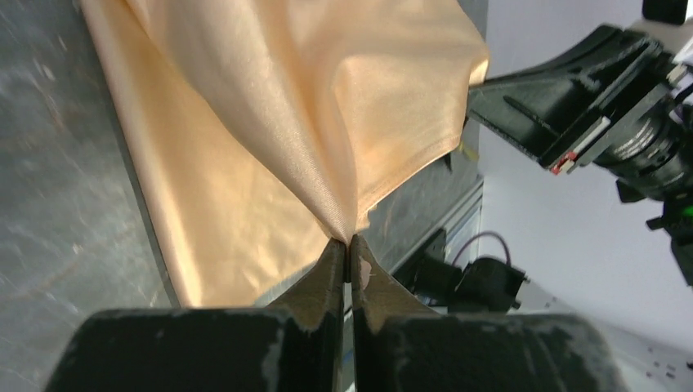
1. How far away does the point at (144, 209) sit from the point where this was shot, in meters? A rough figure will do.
0.21 meters.
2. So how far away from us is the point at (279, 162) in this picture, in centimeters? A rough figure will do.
15 centimeters.
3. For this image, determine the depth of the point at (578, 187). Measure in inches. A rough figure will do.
25 inches.
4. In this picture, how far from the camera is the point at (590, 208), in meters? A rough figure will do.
0.65 meters.
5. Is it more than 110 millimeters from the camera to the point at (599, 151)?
Yes.
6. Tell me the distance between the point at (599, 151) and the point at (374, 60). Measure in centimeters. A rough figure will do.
18 centimeters.
